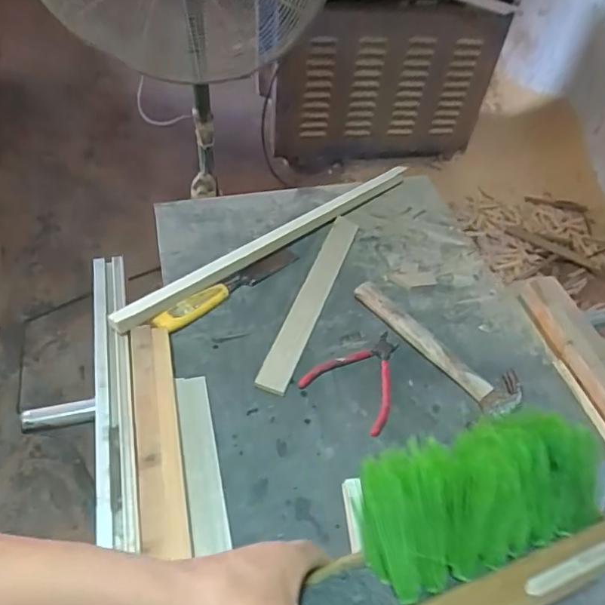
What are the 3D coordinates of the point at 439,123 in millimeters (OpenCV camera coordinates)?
(618, -808, 2335)

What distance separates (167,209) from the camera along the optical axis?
0.872 m

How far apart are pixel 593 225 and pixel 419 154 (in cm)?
82.6

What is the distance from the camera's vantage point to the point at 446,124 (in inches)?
90.36

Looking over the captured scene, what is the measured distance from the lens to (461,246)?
2.779ft

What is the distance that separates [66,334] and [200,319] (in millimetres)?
1165

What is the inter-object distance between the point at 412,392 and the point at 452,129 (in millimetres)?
1903

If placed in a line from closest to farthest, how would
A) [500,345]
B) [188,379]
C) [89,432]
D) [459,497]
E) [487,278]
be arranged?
[459,497]
[188,379]
[500,345]
[487,278]
[89,432]

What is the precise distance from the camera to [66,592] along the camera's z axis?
30.8 centimetres

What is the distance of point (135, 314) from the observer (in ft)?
2.177

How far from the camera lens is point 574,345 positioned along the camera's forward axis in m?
0.693

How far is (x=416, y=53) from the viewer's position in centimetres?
211.7

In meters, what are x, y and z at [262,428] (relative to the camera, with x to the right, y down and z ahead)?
(-0.047, 0.149, 0.610)

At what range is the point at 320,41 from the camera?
192.5 centimetres

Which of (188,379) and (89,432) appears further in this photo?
(89,432)

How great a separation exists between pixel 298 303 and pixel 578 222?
1.910 m

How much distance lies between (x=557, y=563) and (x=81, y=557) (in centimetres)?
36.1

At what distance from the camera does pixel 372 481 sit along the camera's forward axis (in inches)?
15.89

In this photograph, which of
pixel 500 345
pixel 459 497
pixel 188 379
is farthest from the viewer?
pixel 500 345

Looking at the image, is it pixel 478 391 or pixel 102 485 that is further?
pixel 478 391

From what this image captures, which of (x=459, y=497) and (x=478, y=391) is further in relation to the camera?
(x=478, y=391)

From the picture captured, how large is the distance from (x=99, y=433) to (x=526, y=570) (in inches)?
17.60

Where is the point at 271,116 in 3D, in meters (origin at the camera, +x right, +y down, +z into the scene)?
(-0.133, -0.813, 2.270)
